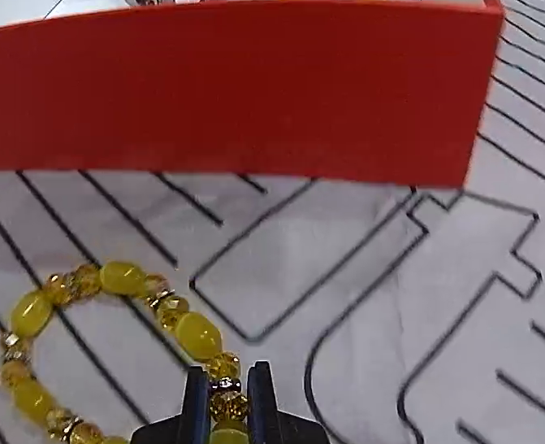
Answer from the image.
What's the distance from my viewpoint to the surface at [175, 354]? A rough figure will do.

0.13 metres

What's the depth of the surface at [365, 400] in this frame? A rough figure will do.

0.12 metres

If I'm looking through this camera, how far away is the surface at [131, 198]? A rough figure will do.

0.17 metres

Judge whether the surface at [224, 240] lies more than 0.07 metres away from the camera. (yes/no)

yes

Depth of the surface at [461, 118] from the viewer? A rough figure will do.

0.14 metres

